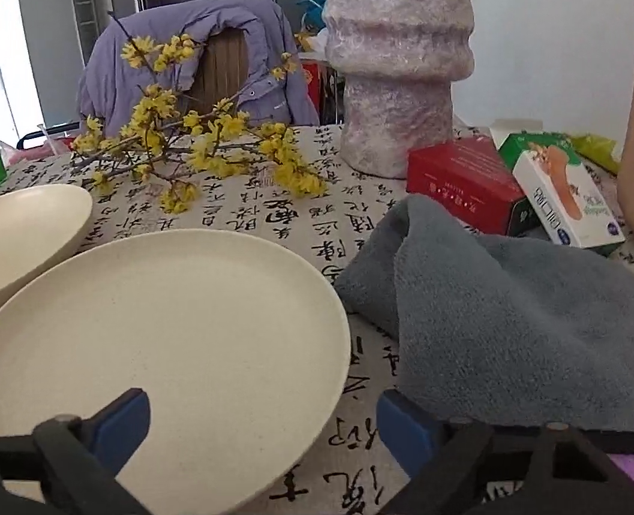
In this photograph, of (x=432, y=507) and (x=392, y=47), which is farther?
(x=392, y=47)

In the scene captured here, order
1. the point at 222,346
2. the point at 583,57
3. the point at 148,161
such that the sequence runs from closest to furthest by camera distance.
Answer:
the point at 222,346 → the point at 148,161 → the point at 583,57

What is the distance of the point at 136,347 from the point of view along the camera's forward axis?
21.3 cm

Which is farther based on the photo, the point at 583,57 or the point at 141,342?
the point at 583,57

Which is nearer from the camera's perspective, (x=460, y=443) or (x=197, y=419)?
(x=460, y=443)

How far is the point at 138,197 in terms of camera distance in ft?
1.197

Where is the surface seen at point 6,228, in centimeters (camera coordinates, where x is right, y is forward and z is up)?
(-27.2, 32.6, 3.1)

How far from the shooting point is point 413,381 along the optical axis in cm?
16.7

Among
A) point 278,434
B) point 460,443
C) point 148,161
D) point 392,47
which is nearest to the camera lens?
point 460,443

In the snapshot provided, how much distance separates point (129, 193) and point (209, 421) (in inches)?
10.44

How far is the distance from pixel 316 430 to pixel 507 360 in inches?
2.86

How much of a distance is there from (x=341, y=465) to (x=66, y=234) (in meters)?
0.272

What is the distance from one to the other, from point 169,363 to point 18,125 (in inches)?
110.25

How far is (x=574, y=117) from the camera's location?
58.8 cm

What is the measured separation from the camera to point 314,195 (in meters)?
0.355

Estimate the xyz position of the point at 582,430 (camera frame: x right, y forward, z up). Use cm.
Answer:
(9.4, 12.7, -5.7)

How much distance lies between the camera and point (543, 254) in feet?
0.678

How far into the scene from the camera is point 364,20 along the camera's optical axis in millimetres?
307

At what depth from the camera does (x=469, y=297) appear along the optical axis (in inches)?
6.52

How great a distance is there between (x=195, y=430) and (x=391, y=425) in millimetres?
95

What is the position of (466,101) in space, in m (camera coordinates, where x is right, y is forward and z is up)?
(0.385, 1.041, 0.397)

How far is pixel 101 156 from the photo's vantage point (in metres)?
0.382

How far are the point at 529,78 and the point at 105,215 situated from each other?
2.445 ft
